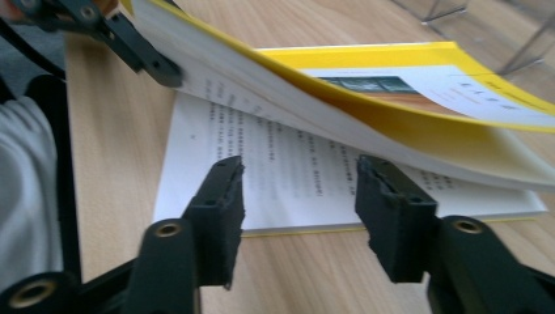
The picture puts the printed page located at (295, 157) at a depth of 19.0 centimetres.
With the surface at (292, 181) set to zero depth, the surface at (258, 13) sits at 9.6 centimetres.
Along the camera's viewing axis, the surface at (395, 213) is 7.4 centimetres out.
Straight-line distance, the surface at (271, 139) to the printed page located at (295, 157): 2.2 centimetres.
The estimated depth of the surface at (306, 272) from the camera is 15.3 centimetres.
The distance separating the surface at (395, 213) and the surface at (306, 272) is roughly 9.3 centimetres.
